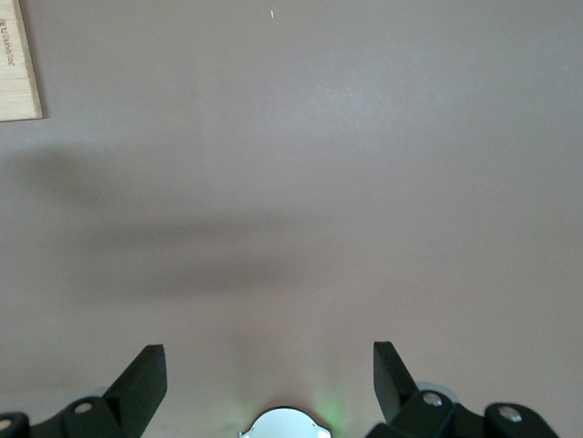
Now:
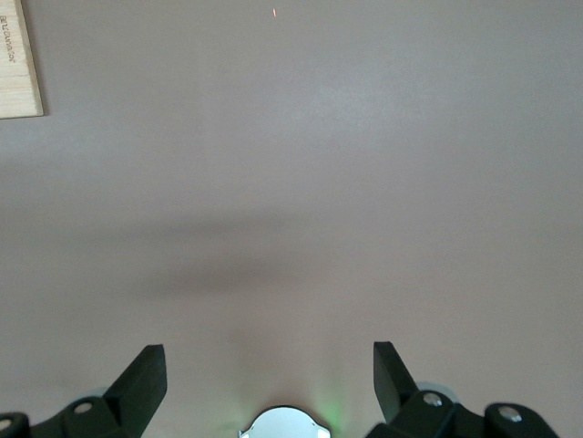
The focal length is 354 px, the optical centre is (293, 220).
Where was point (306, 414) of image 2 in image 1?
[306, 415]
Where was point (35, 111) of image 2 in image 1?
[34, 114]
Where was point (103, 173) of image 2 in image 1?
[102, 176]
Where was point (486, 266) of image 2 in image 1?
[486, 266]
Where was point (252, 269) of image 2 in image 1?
[252, 270]
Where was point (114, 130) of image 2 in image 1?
[113, 132]
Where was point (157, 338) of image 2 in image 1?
[156, 339]
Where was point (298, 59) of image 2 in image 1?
[296, 61]
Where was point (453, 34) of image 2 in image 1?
[450, 34]
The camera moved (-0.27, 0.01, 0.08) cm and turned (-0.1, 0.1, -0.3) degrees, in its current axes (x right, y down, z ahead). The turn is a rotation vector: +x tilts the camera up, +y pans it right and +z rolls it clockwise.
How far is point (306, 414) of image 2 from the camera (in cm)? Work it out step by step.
Same point in image 1: (306, 415)
Lens distortion: small
With the camera's turn undone = (306, 415) rotated by (0.1, -0.1, 0.3) degrees = (304, 414)
Shift in x = 304 - 306 = -2 px, too small to triangulate
Depth ≈ 72.6 cm
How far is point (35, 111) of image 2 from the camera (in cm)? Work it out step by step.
Same point in image 1: (34, 114)
Lens distortion: small
With the camera's turn undone = (34, 114) rotated by (0.1, -0.1, 0.3) degrees = (33, 112)
Shift in x = 33 - 35 = -2 px, too small to triangulate
Depth ≈ 60.2 cm
